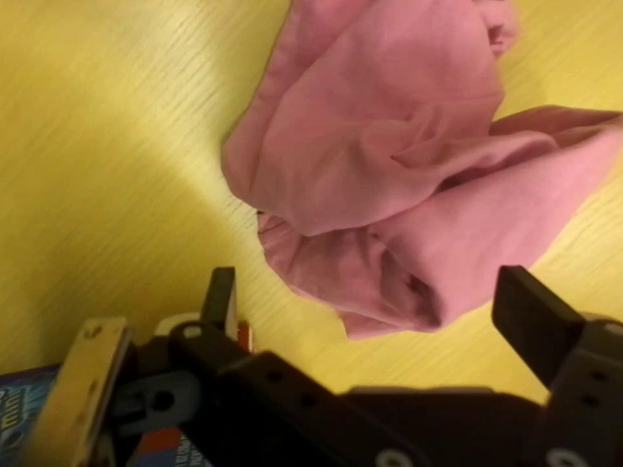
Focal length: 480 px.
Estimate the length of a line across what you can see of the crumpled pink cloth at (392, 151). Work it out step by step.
Actual size ≈ 21.1 cm
Endpoints: (276, 273), (515, 25)
Size in pixels = sqrt((515 - 276)^2 + (273 - 25)^2) = 344 px
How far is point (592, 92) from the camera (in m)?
0.30
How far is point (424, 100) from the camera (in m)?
0.26
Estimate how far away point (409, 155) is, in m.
0.22
